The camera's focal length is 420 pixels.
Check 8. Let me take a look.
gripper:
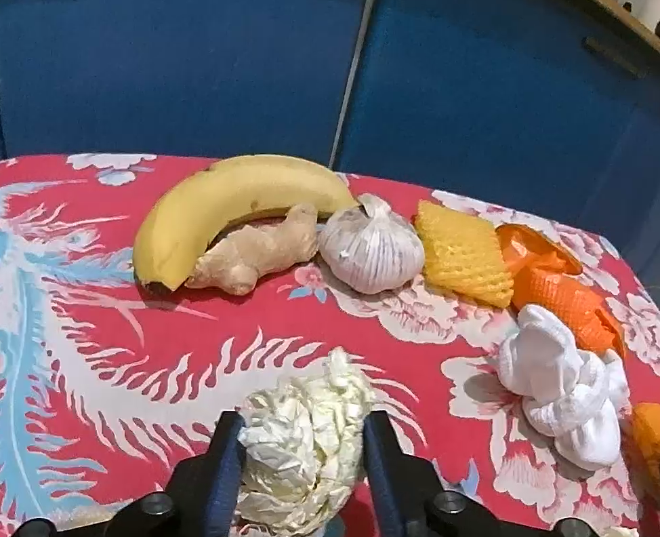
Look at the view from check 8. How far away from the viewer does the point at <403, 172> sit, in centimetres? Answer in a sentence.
The camera is separated from the point at <403, 172> by 51.2 centimeters.
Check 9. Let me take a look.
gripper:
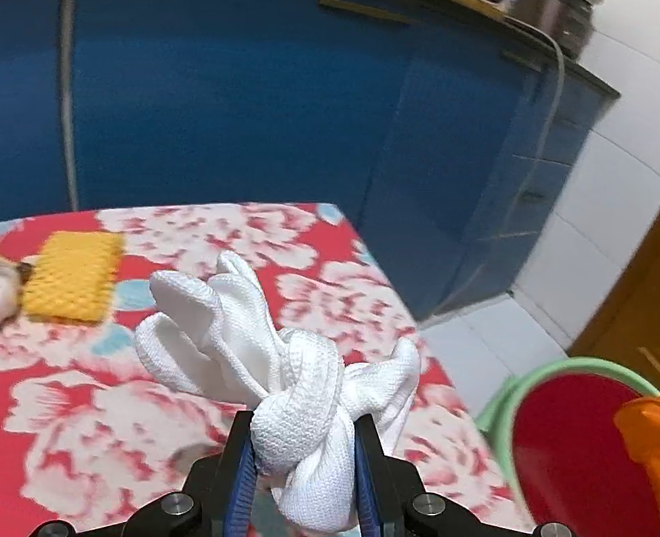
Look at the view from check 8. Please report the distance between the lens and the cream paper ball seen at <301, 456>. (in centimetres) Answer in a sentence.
Judging by eye, the cream paper ball seen at <301, 456> is 10.7 centimeters from the camera.
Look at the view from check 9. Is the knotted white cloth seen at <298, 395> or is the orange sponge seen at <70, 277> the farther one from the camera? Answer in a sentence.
Of the knotted white cloth seen at <298, 395> and the orange sponge seen at <70, 277>, the one sitting further away is the orange sponge.
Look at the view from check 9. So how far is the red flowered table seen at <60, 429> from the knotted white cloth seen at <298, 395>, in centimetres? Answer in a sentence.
The straight-line distance between the red flowered table seen at <60, 429> and the knotted white cloth seen at <298, 395> is 15.0 centimeters.
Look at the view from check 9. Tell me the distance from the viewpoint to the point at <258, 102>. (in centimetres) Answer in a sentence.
From where the picture was taken, the point at <258, 102> is about 50.6 centimeters away.
